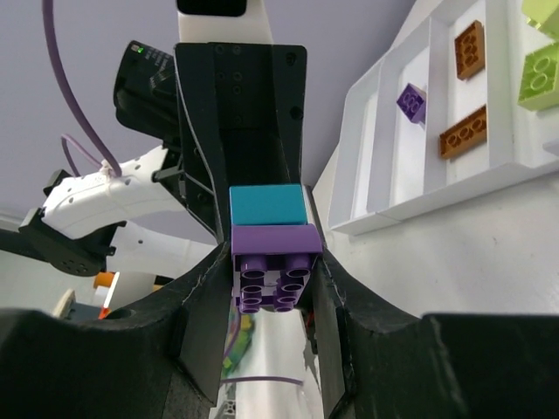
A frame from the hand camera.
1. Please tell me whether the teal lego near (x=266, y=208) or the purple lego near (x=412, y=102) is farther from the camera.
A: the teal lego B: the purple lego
B
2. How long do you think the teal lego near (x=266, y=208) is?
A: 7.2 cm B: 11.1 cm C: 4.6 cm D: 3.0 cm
D
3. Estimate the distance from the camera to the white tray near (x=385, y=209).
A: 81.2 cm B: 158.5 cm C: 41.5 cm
C
